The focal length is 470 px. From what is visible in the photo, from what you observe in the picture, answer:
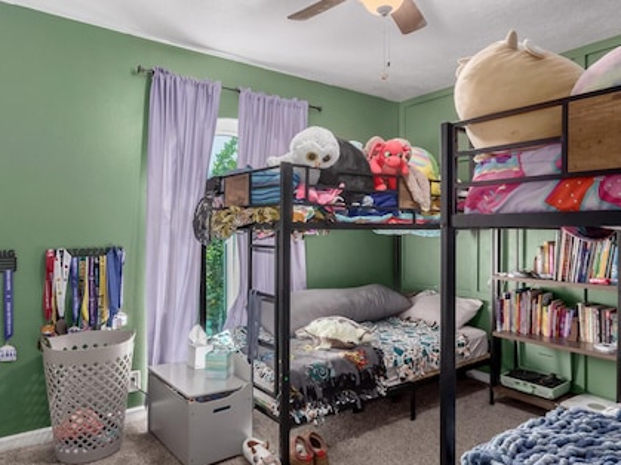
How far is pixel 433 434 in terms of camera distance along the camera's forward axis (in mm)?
2952

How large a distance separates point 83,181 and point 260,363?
161 centimetres

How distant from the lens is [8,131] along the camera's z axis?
8.88 feet

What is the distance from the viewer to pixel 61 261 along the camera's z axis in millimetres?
2836

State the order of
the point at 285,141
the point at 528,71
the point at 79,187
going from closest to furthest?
the point at 528,71 < the point at 79,187 < the point at 285,141

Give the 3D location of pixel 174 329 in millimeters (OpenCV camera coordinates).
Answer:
(-947, 671, 3248)

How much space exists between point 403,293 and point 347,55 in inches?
91.5

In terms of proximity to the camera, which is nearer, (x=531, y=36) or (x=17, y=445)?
(x=17, y=445)

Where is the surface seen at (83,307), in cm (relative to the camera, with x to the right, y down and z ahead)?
(-141, 46, 290)

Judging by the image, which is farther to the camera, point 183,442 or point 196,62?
point 196,62

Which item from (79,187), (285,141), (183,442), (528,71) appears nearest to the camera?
(528,71)

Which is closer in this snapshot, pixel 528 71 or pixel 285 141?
pixel 528 71

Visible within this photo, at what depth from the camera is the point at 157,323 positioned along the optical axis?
317cm

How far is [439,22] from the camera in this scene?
2.99 metres

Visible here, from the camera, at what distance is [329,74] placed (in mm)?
3977

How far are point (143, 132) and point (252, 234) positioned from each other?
3.37ft

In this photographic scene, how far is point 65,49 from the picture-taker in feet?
9.43

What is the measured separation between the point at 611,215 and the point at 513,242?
279cm

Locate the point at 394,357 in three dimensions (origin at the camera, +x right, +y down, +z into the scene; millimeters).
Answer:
(554, 820, 3094)

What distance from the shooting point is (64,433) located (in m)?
2.55

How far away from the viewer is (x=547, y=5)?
110 inches

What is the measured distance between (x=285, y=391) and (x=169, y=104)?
2053 mm

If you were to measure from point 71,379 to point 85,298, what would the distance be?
55 centimetres
